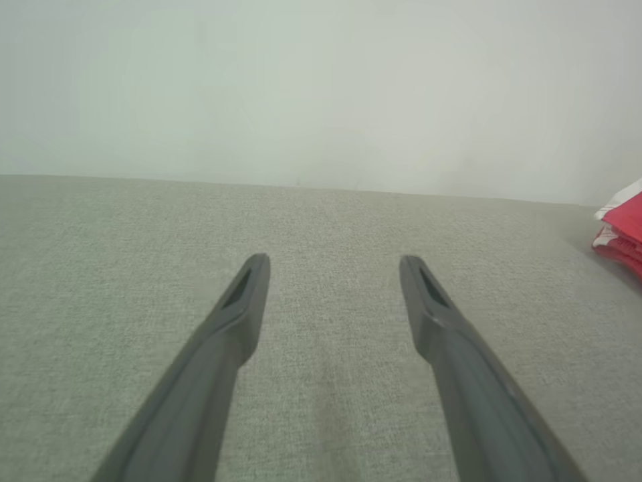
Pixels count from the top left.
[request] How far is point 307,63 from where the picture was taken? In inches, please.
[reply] ~18.7 in.
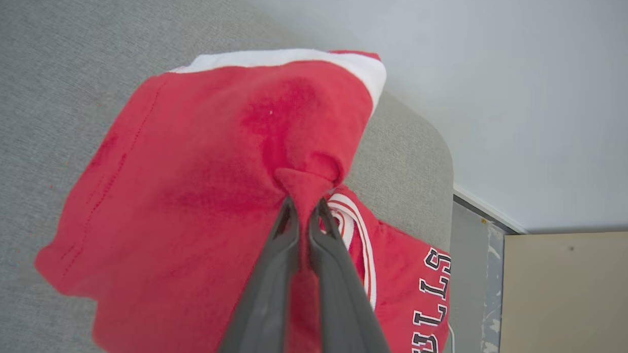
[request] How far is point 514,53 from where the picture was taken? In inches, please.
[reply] ~16.1 in.
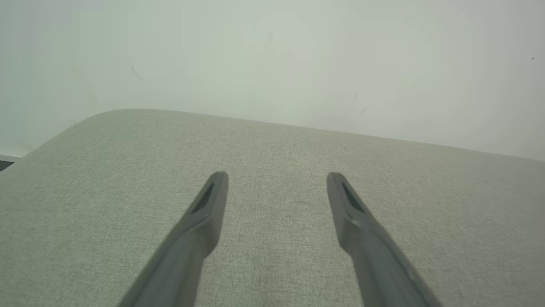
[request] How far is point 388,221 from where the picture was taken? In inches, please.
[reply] ~10.3 in.
